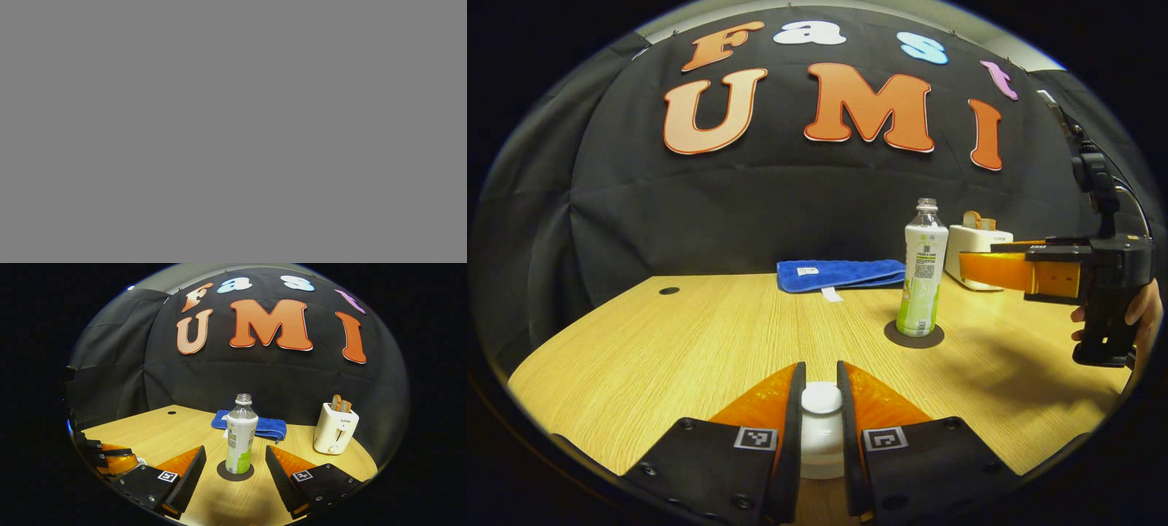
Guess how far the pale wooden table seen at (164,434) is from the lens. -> 0.387 m
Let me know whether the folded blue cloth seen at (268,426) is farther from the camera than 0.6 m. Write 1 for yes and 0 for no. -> 0
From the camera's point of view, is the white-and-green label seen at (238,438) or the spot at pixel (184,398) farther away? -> the spot at pixel (184,398)
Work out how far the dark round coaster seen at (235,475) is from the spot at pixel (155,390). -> 0.819 m
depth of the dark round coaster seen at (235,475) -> 0.217 m
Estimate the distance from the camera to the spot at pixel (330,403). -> 0.374 m
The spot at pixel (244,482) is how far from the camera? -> 0.207 m
